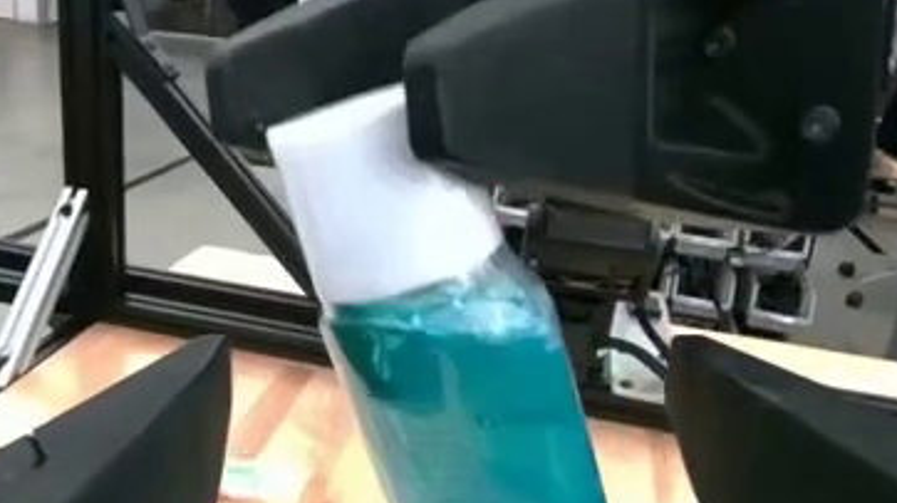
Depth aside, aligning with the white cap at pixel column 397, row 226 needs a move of 1 centimetre left and 3 centimetres up.
